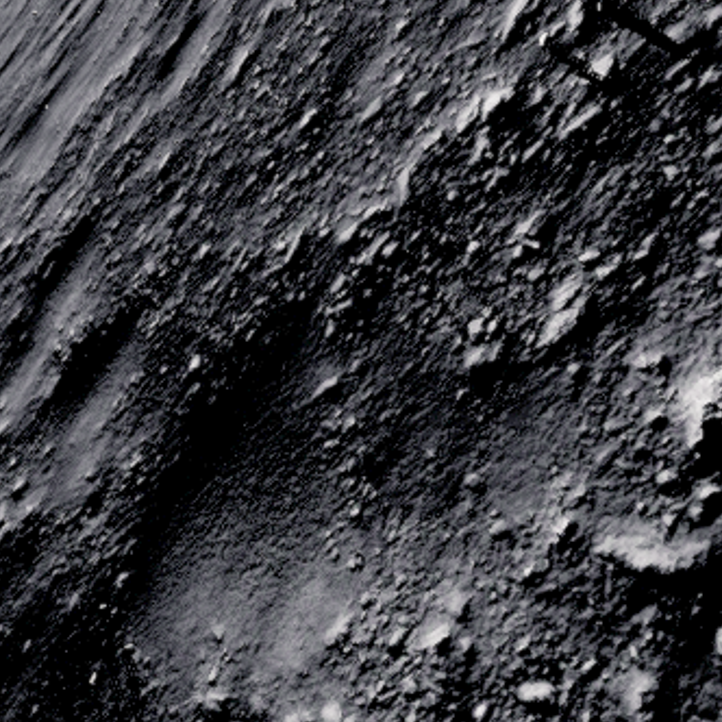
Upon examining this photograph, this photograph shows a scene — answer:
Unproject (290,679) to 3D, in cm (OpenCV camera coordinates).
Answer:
(-15, 71, 156)

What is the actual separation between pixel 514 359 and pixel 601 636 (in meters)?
0.57

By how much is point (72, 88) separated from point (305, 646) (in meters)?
5.35

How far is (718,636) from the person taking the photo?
99 centimetres

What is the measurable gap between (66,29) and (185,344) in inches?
242

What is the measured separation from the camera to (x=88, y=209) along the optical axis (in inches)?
153

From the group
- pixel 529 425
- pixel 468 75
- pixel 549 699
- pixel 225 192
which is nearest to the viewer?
pixel 549 699

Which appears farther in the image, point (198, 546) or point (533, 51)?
point (198, 546)

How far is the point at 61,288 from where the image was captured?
3.63 m

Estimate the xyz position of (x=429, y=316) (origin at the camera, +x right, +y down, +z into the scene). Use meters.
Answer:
(0.17, -0.11, 1.69)

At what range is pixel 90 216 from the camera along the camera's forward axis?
3796 millimetres

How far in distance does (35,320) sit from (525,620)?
3.26m

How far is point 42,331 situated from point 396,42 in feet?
7.63

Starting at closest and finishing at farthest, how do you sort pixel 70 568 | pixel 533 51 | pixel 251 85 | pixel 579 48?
1. pixel 579 48
2. pixel 533 51
3. pixel 70 568
4. pixel 251 85

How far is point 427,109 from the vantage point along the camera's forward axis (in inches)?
80.1

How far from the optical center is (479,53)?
6.45 feet

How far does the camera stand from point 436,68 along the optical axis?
2087mm

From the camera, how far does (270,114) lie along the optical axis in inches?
108

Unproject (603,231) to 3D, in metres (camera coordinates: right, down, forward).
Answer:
(0.50, -0.27, 1.42)

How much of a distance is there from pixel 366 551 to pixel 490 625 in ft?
1.20

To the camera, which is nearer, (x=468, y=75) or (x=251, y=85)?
(x=468, y=75)

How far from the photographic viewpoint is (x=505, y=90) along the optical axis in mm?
1821

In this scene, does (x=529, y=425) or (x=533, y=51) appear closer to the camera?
(x=529, y=425)
